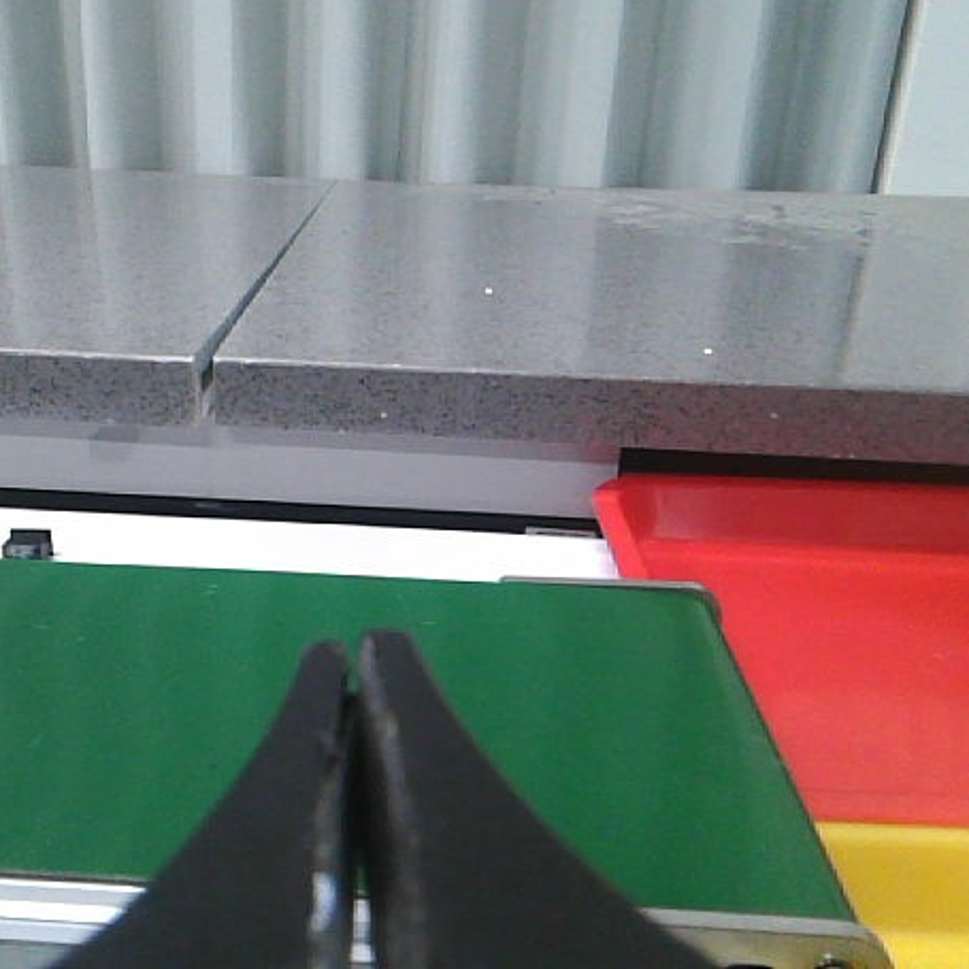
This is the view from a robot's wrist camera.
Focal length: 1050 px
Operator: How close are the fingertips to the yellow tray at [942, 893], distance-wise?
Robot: 29.6 centimetres
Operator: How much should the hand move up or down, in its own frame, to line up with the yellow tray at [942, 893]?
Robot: down 17.6 centimetres
